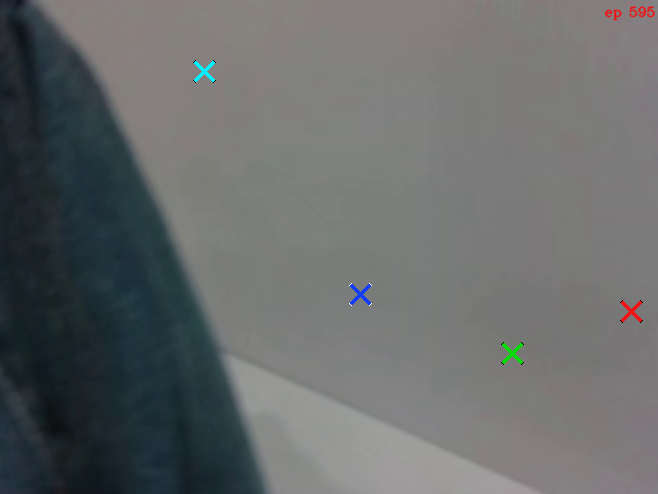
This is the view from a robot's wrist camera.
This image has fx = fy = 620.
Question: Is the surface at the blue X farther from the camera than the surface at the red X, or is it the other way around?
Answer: the surface at the blue X

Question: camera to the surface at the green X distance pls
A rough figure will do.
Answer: 0.35 meters

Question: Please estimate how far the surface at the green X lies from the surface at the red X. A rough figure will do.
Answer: 0.07 meters

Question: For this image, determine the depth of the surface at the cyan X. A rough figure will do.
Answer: 0.39 meters

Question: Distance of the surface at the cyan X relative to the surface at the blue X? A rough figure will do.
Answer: 0.17 meters

